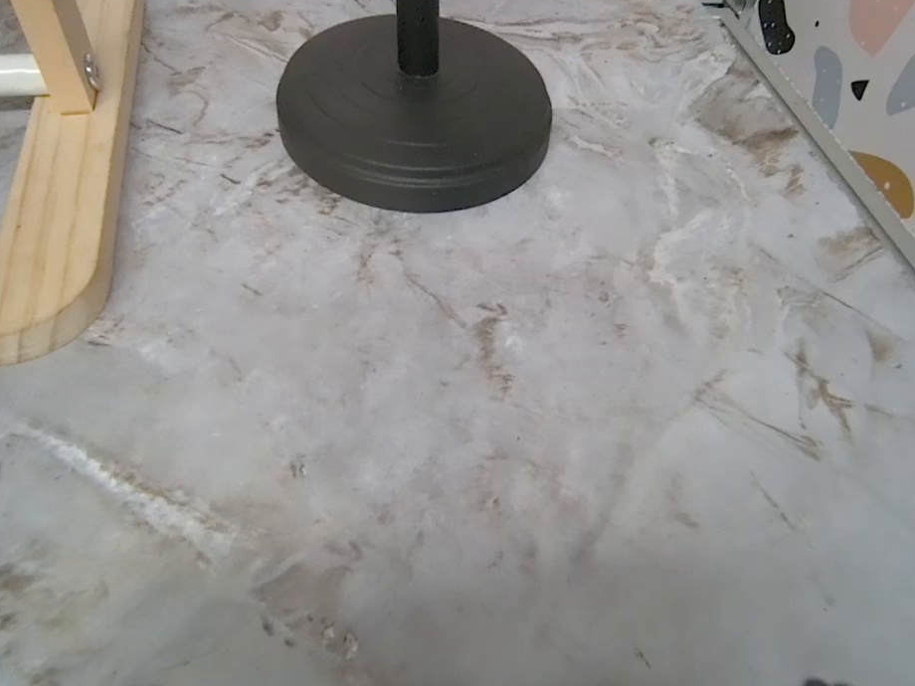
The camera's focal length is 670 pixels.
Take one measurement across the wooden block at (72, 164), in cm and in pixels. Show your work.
Real span ≈ 3.4 cm
Edge pixels: (22, 151), (121, 177)
Apparent span = √((121 - 22)² + (177 - 151)²) = 102 px
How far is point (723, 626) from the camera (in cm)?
16.6
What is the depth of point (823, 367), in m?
0.22
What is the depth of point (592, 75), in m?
0.32
